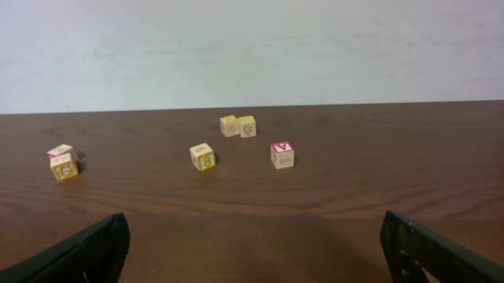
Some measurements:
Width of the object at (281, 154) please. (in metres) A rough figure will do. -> 0.03 m
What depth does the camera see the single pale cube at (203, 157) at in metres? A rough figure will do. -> 0.40 m
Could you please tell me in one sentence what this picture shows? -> Several small yellowish and pinkish-red cubes are scattered on a dark wooden surface in front of a pale wall, with dark gripper fingers at the bottom corners.
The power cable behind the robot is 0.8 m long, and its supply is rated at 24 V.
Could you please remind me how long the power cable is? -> The power cable is 0.8 m long.
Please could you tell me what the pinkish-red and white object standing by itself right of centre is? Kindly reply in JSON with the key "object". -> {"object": "small cube"}
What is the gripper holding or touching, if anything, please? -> Nothing at all.
